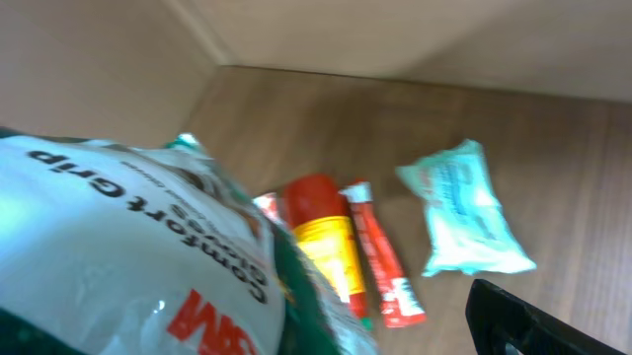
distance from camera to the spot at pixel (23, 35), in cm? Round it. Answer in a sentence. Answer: The distance between the lens and the spot at pixel (23, 35) is 32 cm.
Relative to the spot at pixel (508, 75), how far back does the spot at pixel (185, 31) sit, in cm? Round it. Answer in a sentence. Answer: The spot at pixel (185, 31) is farther from the camera than the spot at pixel (508, 75) by 14 cm.
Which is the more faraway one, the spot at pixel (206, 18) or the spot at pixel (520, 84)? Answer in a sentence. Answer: Between the spot at pixel (206, 18) and the spot at pixel (520, 84), the one lying at greater depth is the spot at pixel (206, 18).
